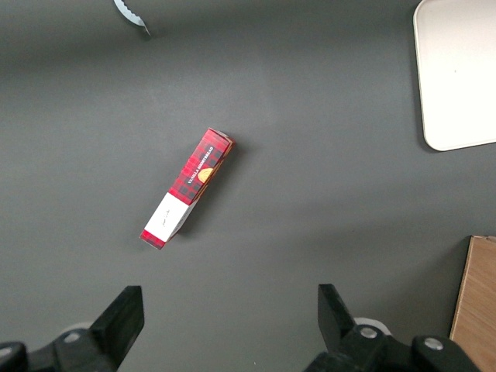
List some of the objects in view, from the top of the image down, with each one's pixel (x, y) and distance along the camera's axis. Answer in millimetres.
1. white tray: [456, 39]; 510 mm
2. red and white box: [174, 208]; 471 mm

